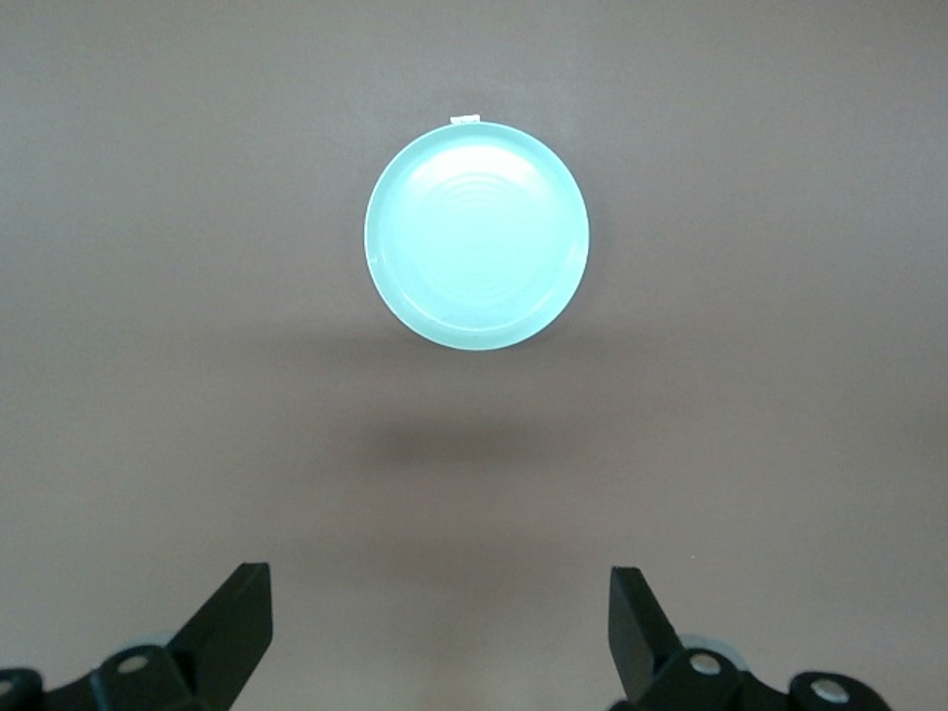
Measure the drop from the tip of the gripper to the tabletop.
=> 0.354 m
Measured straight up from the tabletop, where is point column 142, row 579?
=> 0.000 m
